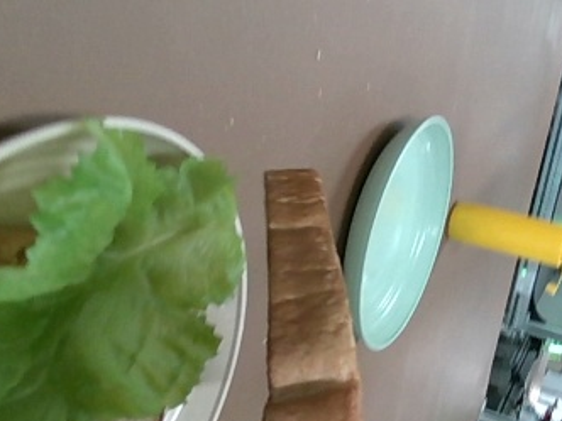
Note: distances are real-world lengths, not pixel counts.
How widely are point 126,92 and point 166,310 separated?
90mm

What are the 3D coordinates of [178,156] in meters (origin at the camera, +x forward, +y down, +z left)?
(0.266, -0.021, 0.039)

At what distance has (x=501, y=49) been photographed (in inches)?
31.71

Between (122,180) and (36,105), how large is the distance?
0.172 ft

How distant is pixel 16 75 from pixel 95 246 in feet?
0.213

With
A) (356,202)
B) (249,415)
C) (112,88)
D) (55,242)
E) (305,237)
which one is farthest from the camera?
(356,202)

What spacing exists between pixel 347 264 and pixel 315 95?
0.144 meters

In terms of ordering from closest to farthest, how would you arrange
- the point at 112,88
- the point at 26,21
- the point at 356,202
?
the point at 26,21 < the point at 112,88 < the point at 356,202

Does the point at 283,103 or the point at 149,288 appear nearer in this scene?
the point at 149,288

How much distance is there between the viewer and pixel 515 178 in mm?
1155

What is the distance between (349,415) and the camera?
0.124 m

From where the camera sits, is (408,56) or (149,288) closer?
(149,288)

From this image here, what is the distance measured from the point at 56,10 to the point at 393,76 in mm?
323

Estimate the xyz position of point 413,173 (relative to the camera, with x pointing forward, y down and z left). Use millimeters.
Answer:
(587, -33, -120)

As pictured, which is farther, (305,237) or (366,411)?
(366,411)

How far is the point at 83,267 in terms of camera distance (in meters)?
0.207

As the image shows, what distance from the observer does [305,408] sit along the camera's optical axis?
12.4 centimetres

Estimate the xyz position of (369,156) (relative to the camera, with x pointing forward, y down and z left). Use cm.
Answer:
(51.0, -4.1, -7.0)

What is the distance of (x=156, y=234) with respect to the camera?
0.243 m

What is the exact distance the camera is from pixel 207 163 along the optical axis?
261 millimetres

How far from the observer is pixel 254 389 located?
1.420 feet

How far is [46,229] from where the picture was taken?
19.8 centimetres

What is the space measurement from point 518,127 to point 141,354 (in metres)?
0.953
